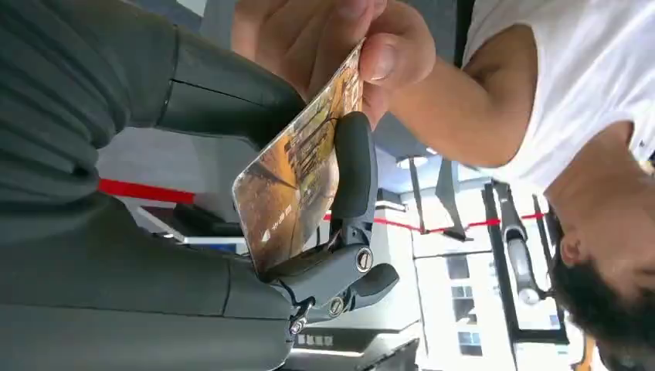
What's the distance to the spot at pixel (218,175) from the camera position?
Maybe 111.7 cm.
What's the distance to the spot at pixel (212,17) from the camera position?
Maybe 124.8 cm.
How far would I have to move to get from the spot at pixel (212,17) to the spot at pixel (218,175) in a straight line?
Approximately 61.7 cm.
